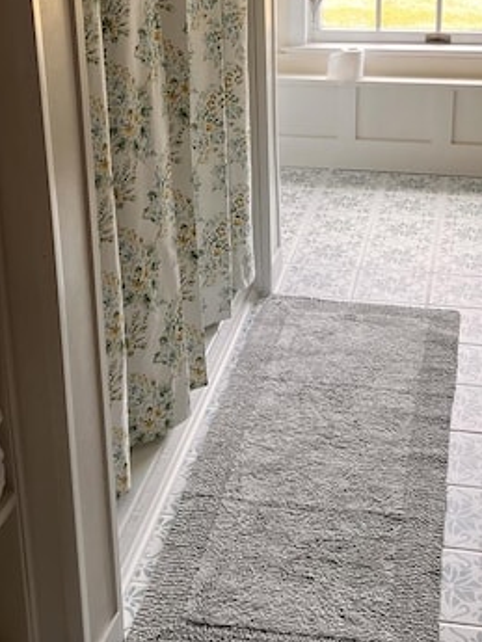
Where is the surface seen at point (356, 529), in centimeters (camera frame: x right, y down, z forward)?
(25, 44, 249)

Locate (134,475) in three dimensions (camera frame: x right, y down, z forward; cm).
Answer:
(-24, 35, 261)

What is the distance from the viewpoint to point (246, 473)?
2673 mm

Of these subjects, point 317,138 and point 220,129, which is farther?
point 317,138

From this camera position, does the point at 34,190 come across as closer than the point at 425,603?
Yes

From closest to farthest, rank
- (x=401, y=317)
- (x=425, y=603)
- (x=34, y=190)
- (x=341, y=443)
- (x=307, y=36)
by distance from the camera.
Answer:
(x=34, y=190), (x=425, y=603), (x=341, y=443), (x=401, y=317), (x=307, y=36)

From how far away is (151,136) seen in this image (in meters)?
2.35

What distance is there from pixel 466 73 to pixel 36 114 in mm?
3063

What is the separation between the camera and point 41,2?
1.60 m

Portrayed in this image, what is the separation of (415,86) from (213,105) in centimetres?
172

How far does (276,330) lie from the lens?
10.8ft

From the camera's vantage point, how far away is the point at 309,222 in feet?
13.3

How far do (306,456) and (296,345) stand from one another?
0.55 metres

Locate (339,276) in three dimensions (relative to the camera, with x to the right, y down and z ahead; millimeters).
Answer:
(317, -148, 3647)

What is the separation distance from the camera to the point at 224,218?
296 cm

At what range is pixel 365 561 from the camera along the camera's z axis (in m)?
2.41

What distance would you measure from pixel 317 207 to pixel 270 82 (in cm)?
93

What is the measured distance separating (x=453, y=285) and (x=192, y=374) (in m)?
1.15

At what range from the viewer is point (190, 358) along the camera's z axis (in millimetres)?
2743

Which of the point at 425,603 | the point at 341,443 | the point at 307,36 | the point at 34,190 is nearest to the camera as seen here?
the point at 34,190

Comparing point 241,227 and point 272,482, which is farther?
point 241,227

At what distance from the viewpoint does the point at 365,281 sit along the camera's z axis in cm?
361

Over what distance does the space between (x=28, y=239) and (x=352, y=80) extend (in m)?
2.86
